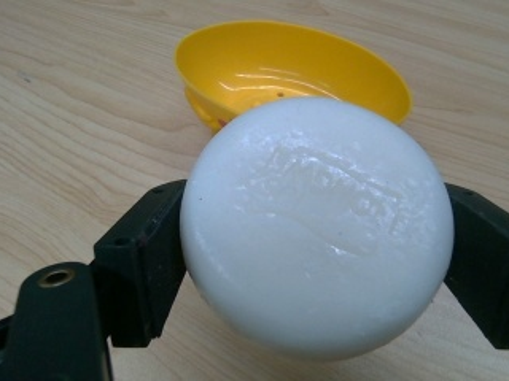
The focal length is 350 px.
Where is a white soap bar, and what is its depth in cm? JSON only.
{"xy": [318, 218], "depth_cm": 7.4}
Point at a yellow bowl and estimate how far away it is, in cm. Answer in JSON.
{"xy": [250, 62], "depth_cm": 21.2}
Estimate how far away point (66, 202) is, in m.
0.201
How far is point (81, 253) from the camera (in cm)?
18.4
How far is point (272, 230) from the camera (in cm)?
7.4
